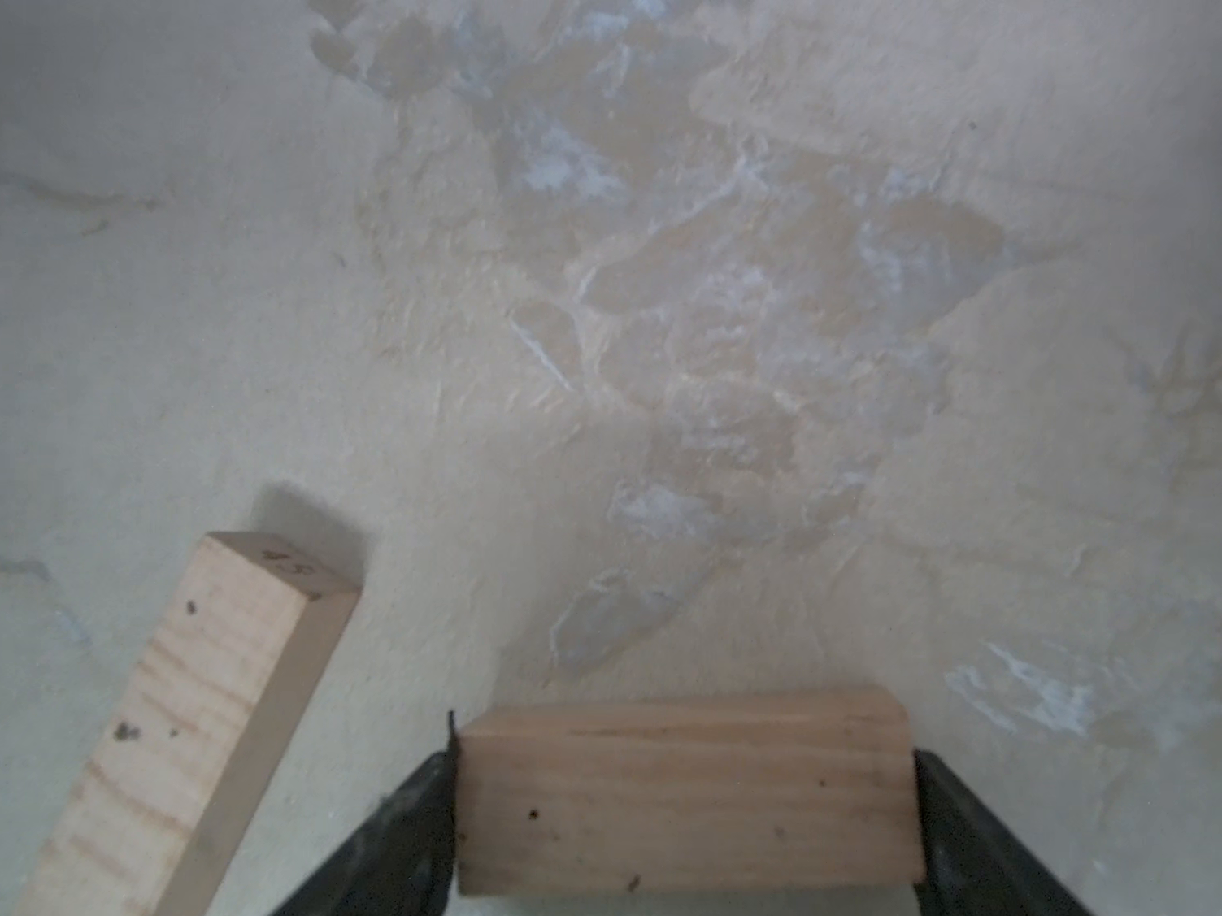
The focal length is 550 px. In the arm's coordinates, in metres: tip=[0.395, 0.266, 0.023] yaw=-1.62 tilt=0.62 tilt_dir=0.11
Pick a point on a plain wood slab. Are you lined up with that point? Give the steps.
Plain wood slab: pixel (685, 810)
Going straight down, the gripper lands at: (677, 795)
Error right in the image: about 0.002 m
Error up in the image: about 0.000 m
Image right, in the arm's axes = (cos(yaw), sin(yaw)) = (cos(-1.62), sin(-1.62)) = (-0.049, -0.999)
Image up, in the arm's axes = (-sin(yaw), cos(yaw)) = (0.999, -0.049)
Move = error right * image right + error up * image up = 0.002 * (-0.049, -0.999) + 0.000 * (0.999, -0.049) = (0.000, -0.002) m
Target = tip + move = (0.395, 0.266) + (0.000, -0.002) = (0.395, 0.264) m
Length of the move = sqrt(0.000^2 + (-0.002)^2) = 0.002 m
Lined up (within 0.02 m)? 0.002 < 0.02, so yes
